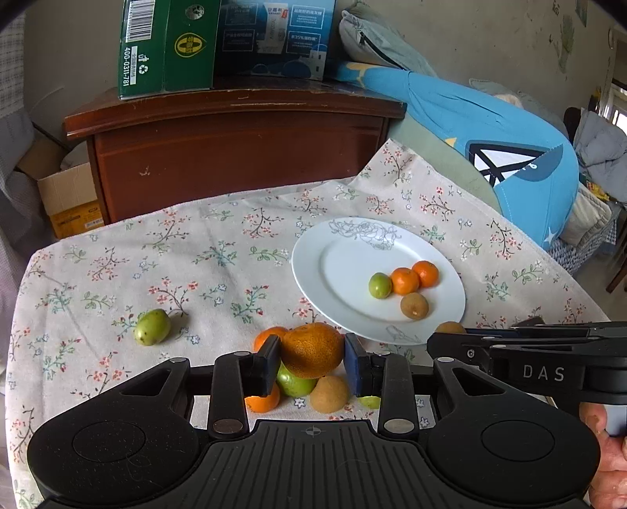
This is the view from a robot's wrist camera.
Estimate the camera's range to the desk at 220,251. [millimetres]
About 324 millimeters
The lone green fruit at 152,327 and the spot at pixel 442,138: which of them is farther from the lens?
The spot at pixel 442,138
Between the mandarin at 312,349 and the spot at pixel 84,132, what's closest to the camera?
The mandarin at 312,349
